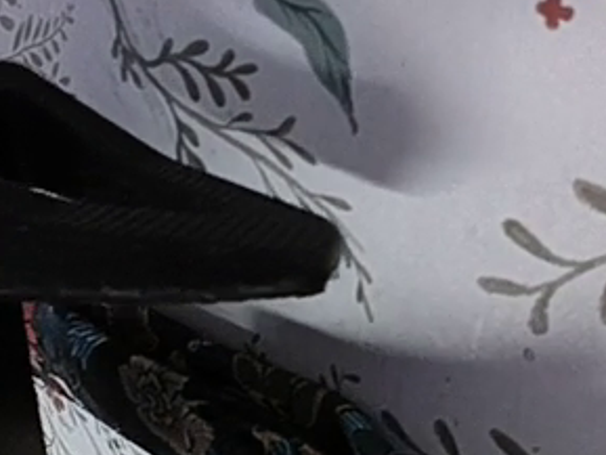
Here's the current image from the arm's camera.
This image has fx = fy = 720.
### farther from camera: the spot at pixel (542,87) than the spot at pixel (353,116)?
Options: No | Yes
No

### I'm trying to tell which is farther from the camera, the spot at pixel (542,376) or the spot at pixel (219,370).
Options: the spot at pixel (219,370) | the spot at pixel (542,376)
the spot at pixel (219,370)

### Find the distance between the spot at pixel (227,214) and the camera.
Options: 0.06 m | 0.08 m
0.08 m

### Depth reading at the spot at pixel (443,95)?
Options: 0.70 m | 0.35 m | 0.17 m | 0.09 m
0.09 m

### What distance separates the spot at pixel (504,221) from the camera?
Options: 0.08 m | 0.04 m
0.08 m

